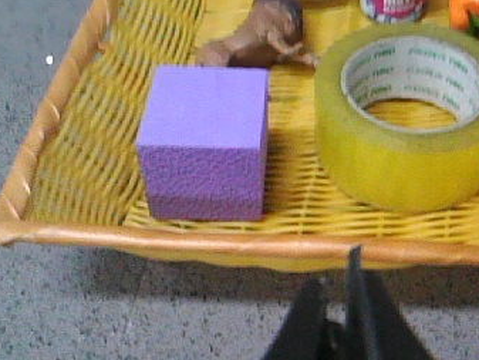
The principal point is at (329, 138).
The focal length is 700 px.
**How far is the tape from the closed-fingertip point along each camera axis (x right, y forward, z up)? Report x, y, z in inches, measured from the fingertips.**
(1.2, 9.4, 0.7)

